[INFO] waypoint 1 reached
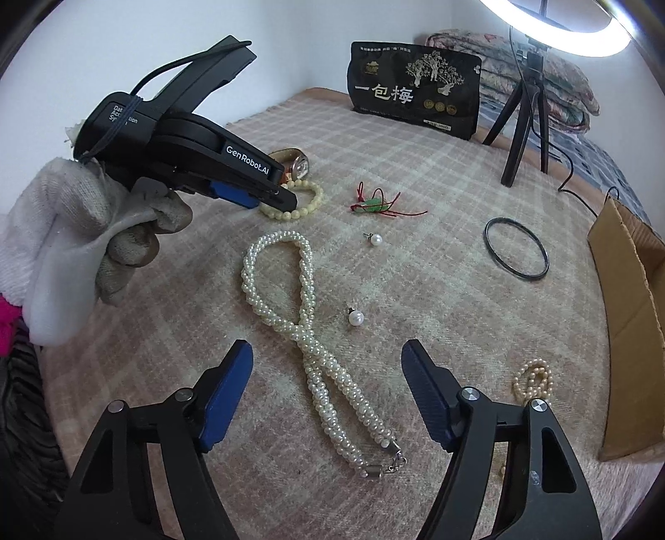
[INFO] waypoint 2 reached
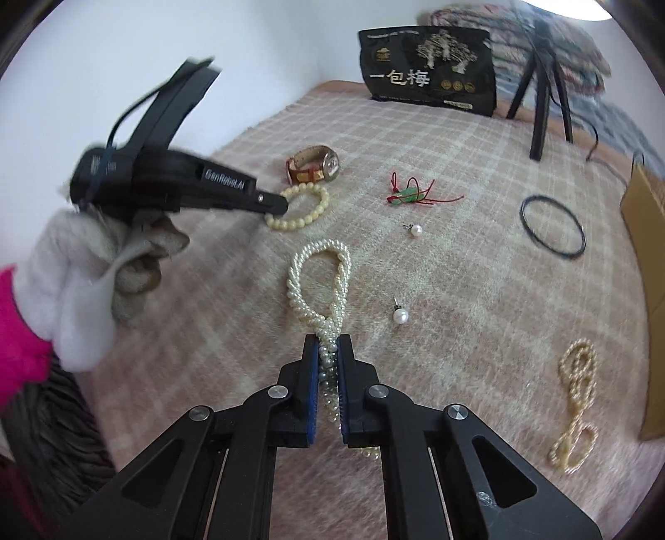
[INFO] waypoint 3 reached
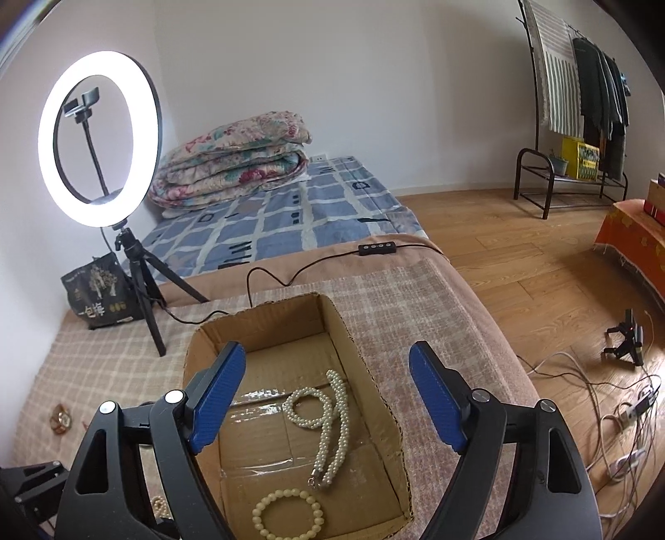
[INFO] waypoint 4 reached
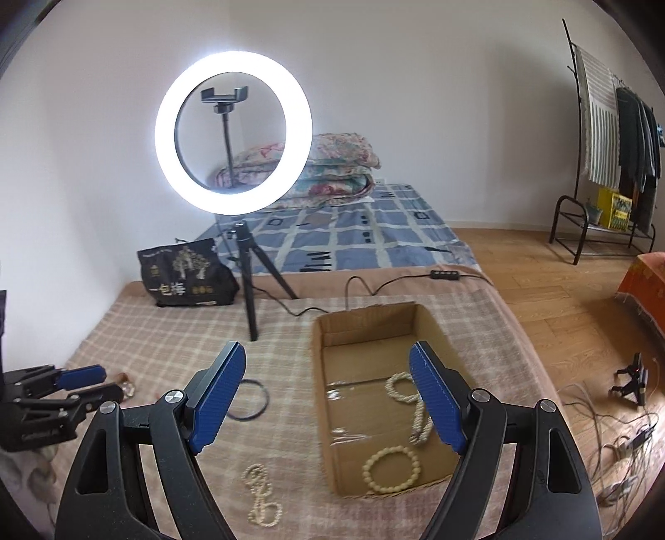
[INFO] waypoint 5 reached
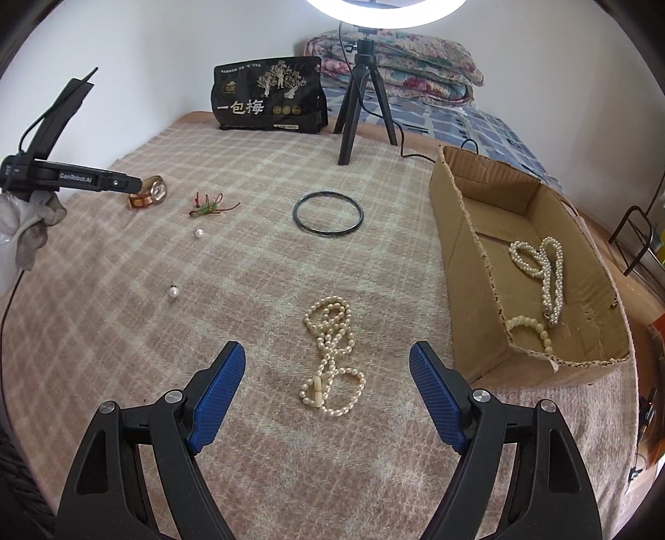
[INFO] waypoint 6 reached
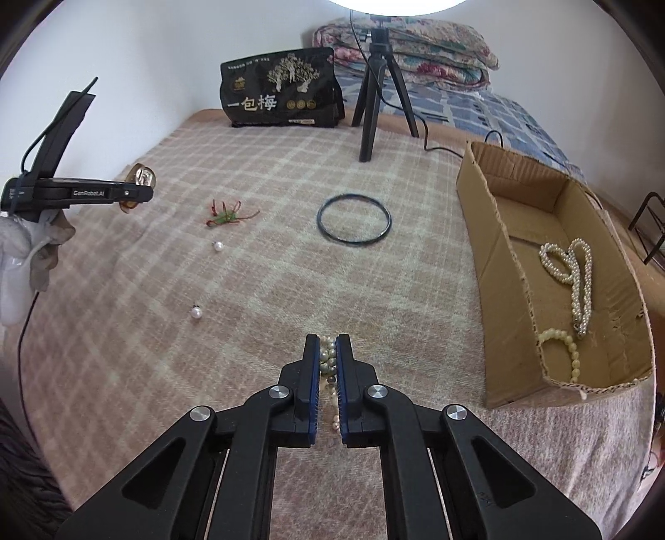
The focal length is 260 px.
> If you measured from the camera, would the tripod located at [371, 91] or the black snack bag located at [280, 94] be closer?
tripod
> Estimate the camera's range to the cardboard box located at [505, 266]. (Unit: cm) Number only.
13.0
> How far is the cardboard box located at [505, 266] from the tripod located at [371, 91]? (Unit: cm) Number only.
28.0
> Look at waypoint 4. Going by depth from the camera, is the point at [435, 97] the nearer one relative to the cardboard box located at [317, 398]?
No.
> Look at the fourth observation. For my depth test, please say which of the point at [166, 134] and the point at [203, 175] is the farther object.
point at [203, 175]
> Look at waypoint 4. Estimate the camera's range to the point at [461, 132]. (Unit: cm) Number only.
124.9
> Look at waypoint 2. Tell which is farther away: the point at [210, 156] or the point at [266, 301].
point at [210, 156]
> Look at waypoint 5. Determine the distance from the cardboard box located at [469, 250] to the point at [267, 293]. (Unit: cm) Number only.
14.4
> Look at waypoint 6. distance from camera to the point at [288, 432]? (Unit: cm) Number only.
6.5
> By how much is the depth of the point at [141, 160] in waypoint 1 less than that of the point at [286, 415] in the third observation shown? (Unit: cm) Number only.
14.0
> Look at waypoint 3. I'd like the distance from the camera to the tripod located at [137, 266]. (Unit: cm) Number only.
31.4
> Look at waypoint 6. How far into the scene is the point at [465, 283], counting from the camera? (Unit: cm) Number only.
18.4
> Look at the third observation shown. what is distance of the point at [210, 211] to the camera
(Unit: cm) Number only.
92.5
